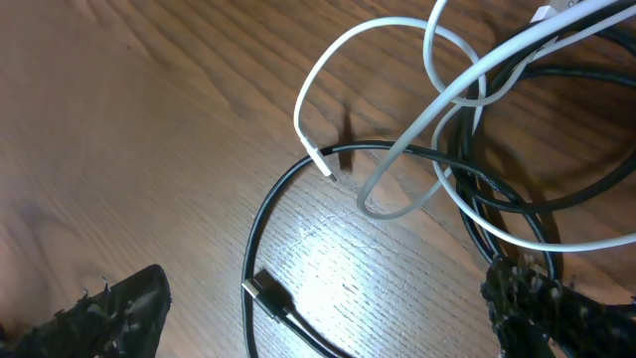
Q: From this vantage point, how far off is point x=361, y=39 (mm)? No need to be exact. Just the number.
A: 179
Q: From this vantage point, how far off is point x=305, y=106 (mm)? No need to be exact. Just the number.
A: 196
Q: From this vantage point, how far off is point x=602, y=176 (mm)? No need to be exact. Just the number.
A: 140
Q: From this vantage point, how far off is point x=293, y=322 (mm)? No need to be exact. Just the number.
A: 209
Q: From this vantage point, how far off is point x=56, y=275 (mm)? No need to be exact. Just the number.
A: 320
Q: From this vantage point, how far off is point x=397, y=107 (mm)? No need to be exact. Just the number.
A: 173
Q: Distance of point x=253, y=152 from the lens (mm)? No need to be exact. Just the number.
A: 213
